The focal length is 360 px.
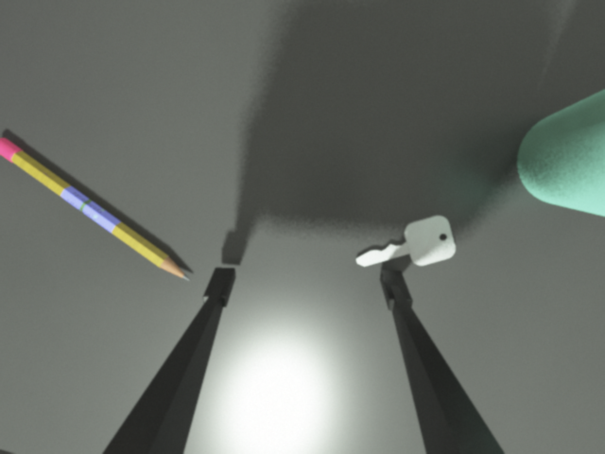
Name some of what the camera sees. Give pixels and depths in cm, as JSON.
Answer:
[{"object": "pencil", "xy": [88, 207], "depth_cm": 19.6}, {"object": "key", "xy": [418, 243], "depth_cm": 18.9}]

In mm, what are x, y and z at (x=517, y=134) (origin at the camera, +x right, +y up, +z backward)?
(109, 47, -183)

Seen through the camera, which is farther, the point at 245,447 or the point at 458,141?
the point at 245,447

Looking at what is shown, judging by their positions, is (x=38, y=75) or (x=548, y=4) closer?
(x=548, y=4)

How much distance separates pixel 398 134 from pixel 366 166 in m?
0.023

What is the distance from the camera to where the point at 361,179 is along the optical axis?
0.191 metres

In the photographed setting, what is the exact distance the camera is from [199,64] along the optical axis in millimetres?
191

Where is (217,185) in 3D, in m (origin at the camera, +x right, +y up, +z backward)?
(-0.046, 0.022, -0.197)

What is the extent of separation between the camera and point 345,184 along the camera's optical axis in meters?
0.192

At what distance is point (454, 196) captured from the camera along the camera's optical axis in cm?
18.9

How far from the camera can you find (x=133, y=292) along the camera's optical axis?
0.208 metres

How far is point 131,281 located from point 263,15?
161mm

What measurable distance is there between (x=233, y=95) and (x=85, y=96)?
8.2cm

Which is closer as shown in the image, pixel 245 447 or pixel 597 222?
pixel 597 222

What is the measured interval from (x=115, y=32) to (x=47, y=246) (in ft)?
0.411

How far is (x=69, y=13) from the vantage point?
193 mm

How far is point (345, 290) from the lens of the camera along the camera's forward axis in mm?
199

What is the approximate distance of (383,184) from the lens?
191 millimetres
